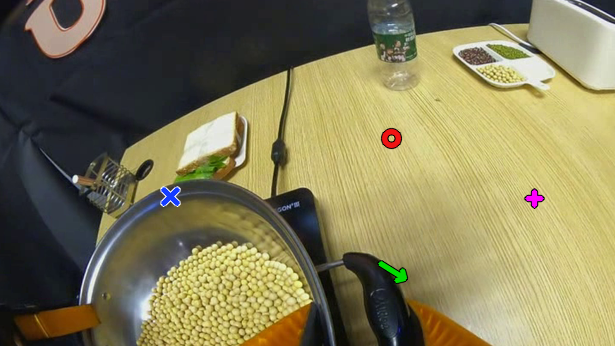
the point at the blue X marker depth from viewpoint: 218 millimetres
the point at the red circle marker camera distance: 346 millimetres
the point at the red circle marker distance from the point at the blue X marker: 274 millimetres
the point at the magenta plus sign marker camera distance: 217 millimetres
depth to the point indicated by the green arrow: 225 millimetres
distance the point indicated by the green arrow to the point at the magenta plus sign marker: 175 millimetres
